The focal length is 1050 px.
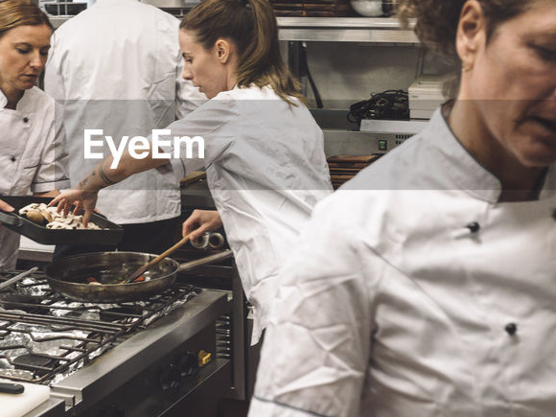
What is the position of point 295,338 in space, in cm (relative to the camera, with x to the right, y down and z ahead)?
(2, 14, 113)

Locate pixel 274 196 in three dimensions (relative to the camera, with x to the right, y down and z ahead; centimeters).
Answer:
(-1, -4, 301)

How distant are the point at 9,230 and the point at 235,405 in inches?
54.7

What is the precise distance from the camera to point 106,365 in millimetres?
2247

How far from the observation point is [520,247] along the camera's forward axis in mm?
1160

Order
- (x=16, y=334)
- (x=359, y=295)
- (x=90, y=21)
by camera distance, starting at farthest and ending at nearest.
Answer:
(x=90, y=21) → (x=16, y=334) → (x=359, y=295)

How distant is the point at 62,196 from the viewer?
10.0 ft

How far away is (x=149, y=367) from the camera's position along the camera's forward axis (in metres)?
2.48

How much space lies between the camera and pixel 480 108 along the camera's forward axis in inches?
44.8

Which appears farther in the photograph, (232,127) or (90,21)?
(90,21)

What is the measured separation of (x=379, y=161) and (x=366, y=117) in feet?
11.4

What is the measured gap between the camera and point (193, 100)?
415 centimetres

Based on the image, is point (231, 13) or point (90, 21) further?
point (90, 21)

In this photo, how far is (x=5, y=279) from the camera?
114 inches

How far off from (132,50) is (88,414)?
213cm

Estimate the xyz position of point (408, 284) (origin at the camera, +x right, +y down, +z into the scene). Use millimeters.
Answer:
(140, 81, 1143)

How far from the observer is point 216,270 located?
4.16 meters

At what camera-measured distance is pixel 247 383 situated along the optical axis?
4.28 meters

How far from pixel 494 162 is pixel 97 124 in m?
3.13

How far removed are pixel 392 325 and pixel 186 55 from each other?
2.13 m

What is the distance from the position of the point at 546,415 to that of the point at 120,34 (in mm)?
3172

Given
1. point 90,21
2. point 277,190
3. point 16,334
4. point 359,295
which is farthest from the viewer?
point 90,21

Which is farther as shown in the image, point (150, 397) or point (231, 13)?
point (231, 13)
